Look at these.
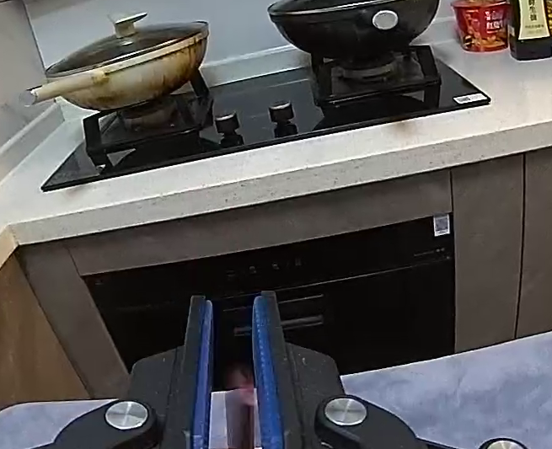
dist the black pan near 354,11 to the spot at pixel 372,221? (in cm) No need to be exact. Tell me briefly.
That's roughly 33 centimetres.

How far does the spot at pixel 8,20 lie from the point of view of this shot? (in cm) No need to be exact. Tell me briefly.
Around 104 centimetres.

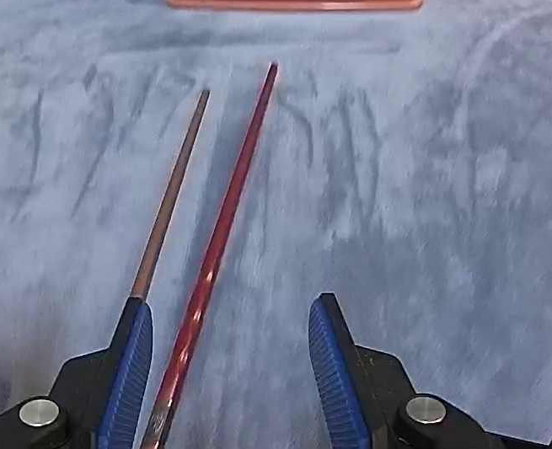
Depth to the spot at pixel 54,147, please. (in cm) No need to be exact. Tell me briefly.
Its depth is about 28 centimetres.

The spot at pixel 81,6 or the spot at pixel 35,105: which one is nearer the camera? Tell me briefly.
The spot at pixel 35,105 is the nearer one.

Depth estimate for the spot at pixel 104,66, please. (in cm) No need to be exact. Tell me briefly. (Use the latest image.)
Around 32 centimetres.

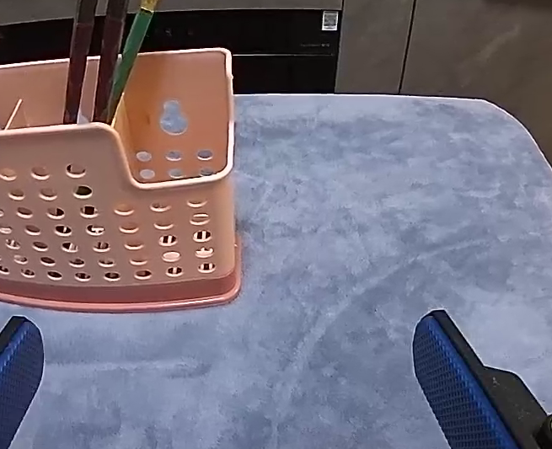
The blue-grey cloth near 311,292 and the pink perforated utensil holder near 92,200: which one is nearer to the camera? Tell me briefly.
the pink perforated utensil holder

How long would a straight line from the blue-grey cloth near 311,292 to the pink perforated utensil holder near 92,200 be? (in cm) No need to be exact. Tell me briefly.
Around 15 centimetres, point to point.

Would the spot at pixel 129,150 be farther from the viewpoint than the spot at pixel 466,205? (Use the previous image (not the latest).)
yes

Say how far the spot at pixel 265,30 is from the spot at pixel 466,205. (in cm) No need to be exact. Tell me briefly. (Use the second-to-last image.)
About 18 centimetres, straight-line.

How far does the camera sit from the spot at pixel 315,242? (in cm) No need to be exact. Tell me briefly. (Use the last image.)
Its depth is about 37 centimetres.

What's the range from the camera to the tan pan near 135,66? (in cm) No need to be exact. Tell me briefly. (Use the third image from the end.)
Looks like 81 centimetres.

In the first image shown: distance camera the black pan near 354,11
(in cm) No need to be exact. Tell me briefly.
It's roughly 77 centimetres from the lens.

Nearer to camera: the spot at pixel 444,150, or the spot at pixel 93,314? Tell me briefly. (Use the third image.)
That would be the spot at pixel 93,314.

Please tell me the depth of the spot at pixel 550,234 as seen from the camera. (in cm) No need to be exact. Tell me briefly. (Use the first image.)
Estimated at 77 centimetres.

